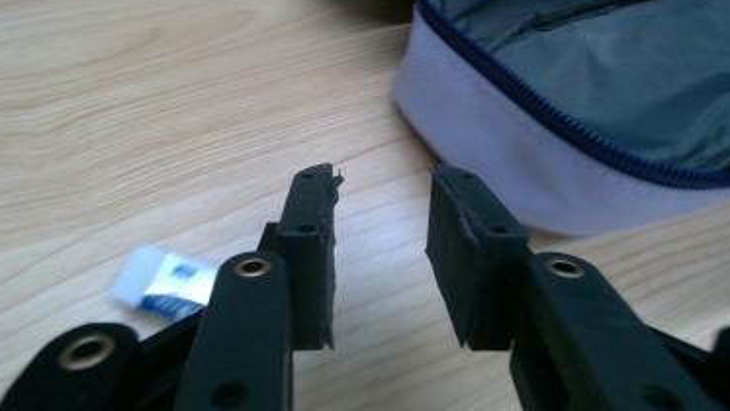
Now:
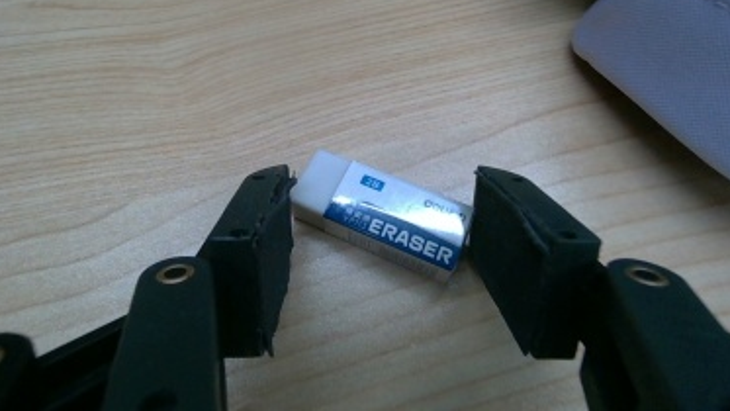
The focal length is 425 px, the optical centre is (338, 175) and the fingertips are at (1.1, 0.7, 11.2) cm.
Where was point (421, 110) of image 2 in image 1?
[262, 155]
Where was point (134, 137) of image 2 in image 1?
[1, 197]
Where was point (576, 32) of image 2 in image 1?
[395, 81]
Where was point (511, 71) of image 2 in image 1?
[343, 116]
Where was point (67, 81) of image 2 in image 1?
out of view
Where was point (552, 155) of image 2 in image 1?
[369, 186]
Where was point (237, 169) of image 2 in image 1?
[95, 218]
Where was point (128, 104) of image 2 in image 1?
out of view
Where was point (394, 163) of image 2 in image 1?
[231, 204]
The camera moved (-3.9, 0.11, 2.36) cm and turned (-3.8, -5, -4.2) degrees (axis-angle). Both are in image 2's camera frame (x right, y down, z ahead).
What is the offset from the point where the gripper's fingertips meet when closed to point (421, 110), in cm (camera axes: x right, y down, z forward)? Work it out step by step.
In image 1: (262, 155)
Lens distortion: small
With the camera's turn undone = (262, 155) rotated by (3.8, 5, 4.2) degrees = (302, 123)
Disparity in x = 302 - 421 = -119 px
Pixels from centre = 302 - 338 = -36 px
Depth = (focal length * move right - pixels from centre * move ahead) / disparity = (425 * (-3.9) - (-36) * 2.36) / (-119) = (-1657.5 - (-84.96)) / (-119) = -1572.54 / (-119) = 13.2 cm
Right of the camera = (x - centre x) * depth / focal length = (421 - 338) * 13.2 / 425 = 2.6 cm
Down from the camera = (y - centre y) * depth / focal length = (110 - 175) * 13.2 / 425 = -2.0 cm
Offset = (right, down, depth) - fingertips = (2.6, -2.0, 13.2) - (1.1, 0.7, 11.2) = (1.5, -2.7, 2.0) cm
Between the fingers? no
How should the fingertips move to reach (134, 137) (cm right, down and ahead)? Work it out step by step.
In image 1: (1, 197)
Lens distortion: small
With the camera's turn undone = (1, 197) rotated by (3.8, 5, 4.2) degrees = (58, 146)
Disparity in x = 58 - 134 = -76 px
Pixels from centre = 58 - 338 = -280 px
Depth = (focal length * move right - pixels from centre * move ahead) / disparity = (425 * (-3.9) - (-280) * 2.36) / (-76) = (-1657.5 - (-660.8)) / (-76) = -996.7 / (-76) = 13.1 cm
Right of the camera = (x - centre x) * depth / focal length = (134 - 338) * 13.1 / 425 = -6.3 cm
Down from the camera = (y - centre y) * depth / focal length = (137 - 175) * 13.1 / 425 = -1.2 cm
Offset = (right, down, depth) - fingertips = (-6.3, -1.2, 13.1) - (1.1, 0.7, 11.2) = (-7.4, -1.9, 1.9) cm
Between the fingers? no
